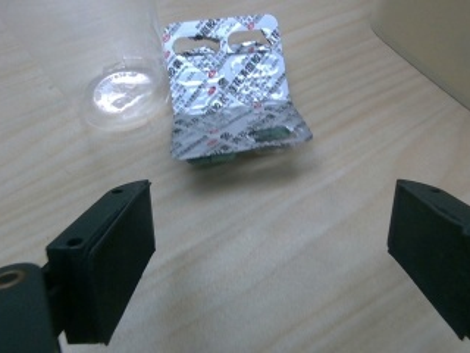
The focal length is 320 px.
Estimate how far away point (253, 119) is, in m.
0.141
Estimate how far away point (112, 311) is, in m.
0.070
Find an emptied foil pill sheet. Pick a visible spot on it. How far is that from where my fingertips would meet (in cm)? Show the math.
Where the fingertips would meet: at (275, 198), depth ~ 11.4 cm
Emptied foil pill sheet: at (238, 116), depth ~ 14.4 cm
Ahead = object depth - fingertip depth = 14.4 - 11.4 = 3.0 cm
Right of the fingertips ~ -1.4 cm
Down from the fingertips ~ -3.4 cm
Straight-line distance = sqrt(ahead**2 + right**2 + down**2) = sqrt(3.0**2 + (-1.4)**2 + (-3.4)**2) = 4.7 cm
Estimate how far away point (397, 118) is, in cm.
15.7
